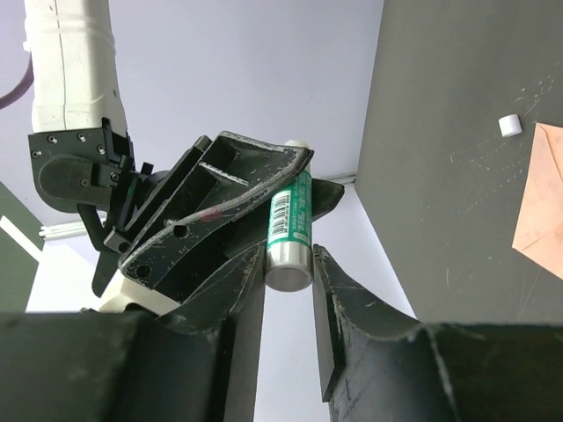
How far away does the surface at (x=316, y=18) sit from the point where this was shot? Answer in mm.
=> roughly 720 mm
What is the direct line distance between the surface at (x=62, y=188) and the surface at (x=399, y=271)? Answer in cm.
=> roughly 74 cm
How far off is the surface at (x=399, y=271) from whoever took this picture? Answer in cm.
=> roughly 82 cm
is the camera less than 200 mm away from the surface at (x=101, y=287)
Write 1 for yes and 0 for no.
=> 0
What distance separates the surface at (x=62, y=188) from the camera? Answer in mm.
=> roughly 256 mm
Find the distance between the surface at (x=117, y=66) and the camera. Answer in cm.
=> roughly 72 cm
